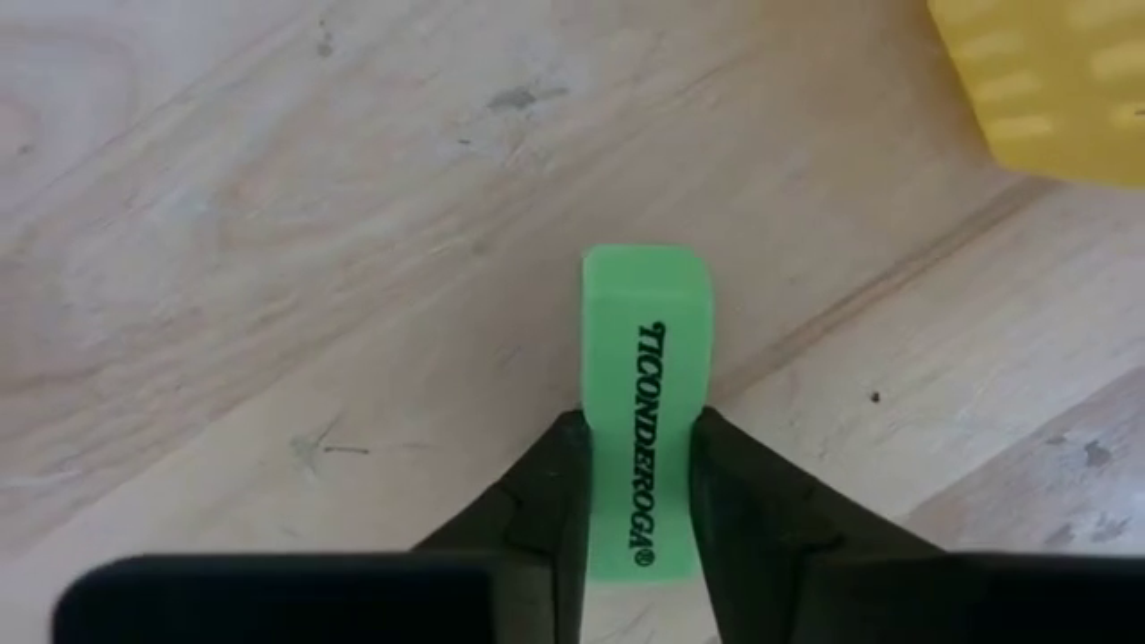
Query: What gripper opening do I need for the green Ticonderoga eraser? Give it in cm. Tell me briefly.
Result: The green Ticonderoga eraser: about 1.8 cm.
Query: What is the longest measurement of the green Ticonderoga eraser? Give it in cm. Tell me briefly.
Result: 5.6 cm, roughly.
Query: How far is the green Ticonderoga eraser from me, looking through this camera? Give it in cm. Tell me briefly.
Result: 9.0 cm, roughly.
